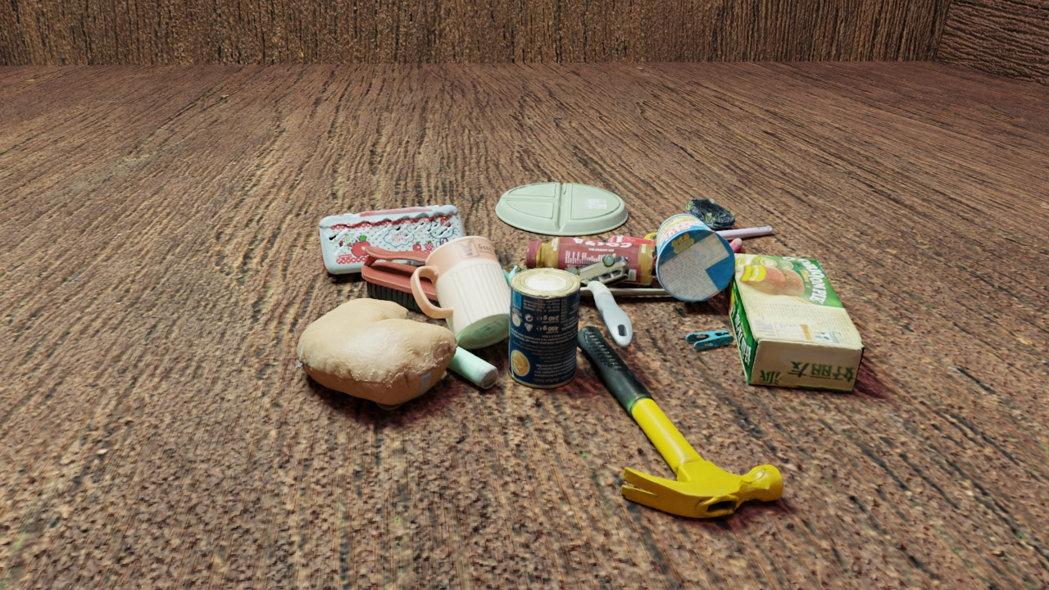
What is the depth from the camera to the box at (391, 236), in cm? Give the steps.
Opposite edges: (321, 246), (463, 228)
Real size parallel to the image plane ~ 20.1 cm
Size in the image = sqrt((463 - 321)**2 + (246 - 228)**2) = 143 px
Focal length ~ 750 px
Depth = focal length * real size / size in the image = 750 * 20.1 / 143 = 105.4 cm
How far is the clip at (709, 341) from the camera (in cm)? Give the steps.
Opposite edges: (686, 340), (733, 336)
Real size parallel to the image plane ~ 5.6 cm
Size in the image = sqrt((733 - 686)**2 + (340 - 336)**2) = 47 px
Depth = focal length * real size / size in the image = 750 * 5.6 / 47 = 89.4 cm
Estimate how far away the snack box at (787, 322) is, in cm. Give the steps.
Opposite edges: (795, 257), (795, 387)
Real size parallel to the image plane ~ 15.5 cm
Size in the image = 387 - 257 = 130 px
Depth = focal length * real size / size in the image = 750 * 15.5 / 130 = 89.4 cm
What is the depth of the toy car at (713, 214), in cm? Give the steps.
Opposite edges: (689, 199), (731, 226)
Real size parallel to the image plane ~ 8.4 cm
Size in the image = sqrt((731 - 689)**2 + (226 - 199)**2) = 50 px
Depth = focal length * real size / size in the image = 750 * 8.4 / 50 = 126.0 cm
